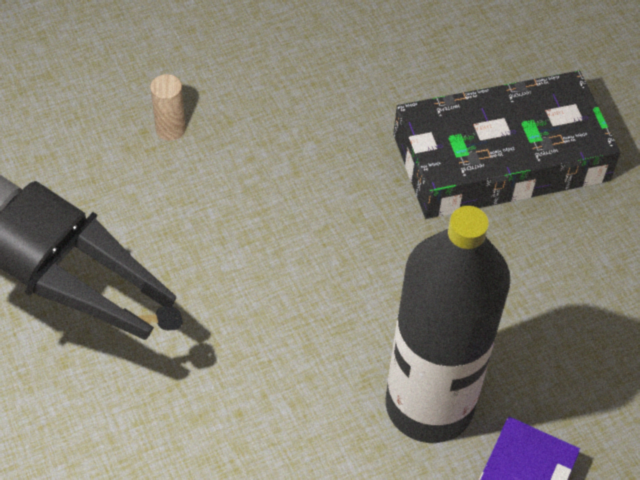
Could you estimate how much farther the spot at (77,23) is from the camera than the bottle at (446,329)?
Approximately 1.5 ft.
Say the depth of the box at (504,143).
Approximately 4.6 ft.
Can you tell how far the key at (165,318) is from the camera?
Approximately 3.9 ft.
Range to the cylinder at (168,107)?
Approximately 4.6 ft.
Which is the more distant of the spot at (51,265) and the spot at (478,168)?
The spot at (478,168).
Tell me the distance between the camera and the spot at (93,397).
Approximately 4.2 ft.
